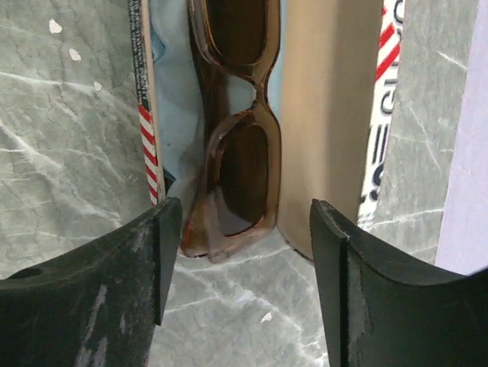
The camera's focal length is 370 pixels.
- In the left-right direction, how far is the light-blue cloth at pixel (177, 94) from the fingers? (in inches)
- About 1.0 in to the left, I think.
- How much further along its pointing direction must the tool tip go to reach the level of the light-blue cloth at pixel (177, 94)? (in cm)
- That'd be 2.8 cm.
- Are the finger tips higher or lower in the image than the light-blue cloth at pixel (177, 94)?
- The finger tips are lower in the image.
